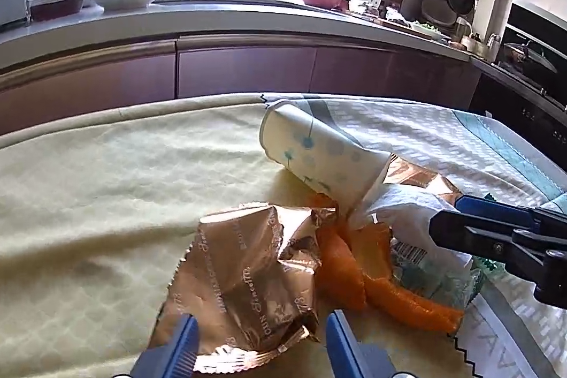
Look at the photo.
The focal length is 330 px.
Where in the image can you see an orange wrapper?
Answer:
(392, 292)
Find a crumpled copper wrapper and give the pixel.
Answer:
(248, 286)
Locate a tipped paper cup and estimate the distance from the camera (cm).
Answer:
(323, 155), 18.9 centimeters
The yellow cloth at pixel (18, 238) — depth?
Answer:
16.5 centimeters
